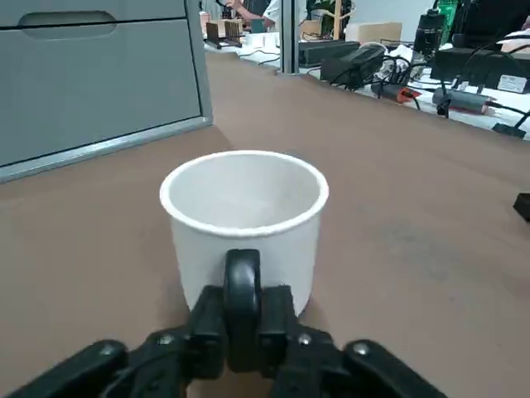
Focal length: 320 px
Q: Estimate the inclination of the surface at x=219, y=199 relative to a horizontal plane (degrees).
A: approx. 76°
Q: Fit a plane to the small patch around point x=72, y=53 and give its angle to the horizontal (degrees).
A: approx. 89°
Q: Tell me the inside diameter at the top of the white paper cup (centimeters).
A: approx. 8.8 centimetres
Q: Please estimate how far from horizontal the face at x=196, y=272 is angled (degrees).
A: approx. 87°
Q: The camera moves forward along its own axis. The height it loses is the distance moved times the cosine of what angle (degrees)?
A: approx. 59°
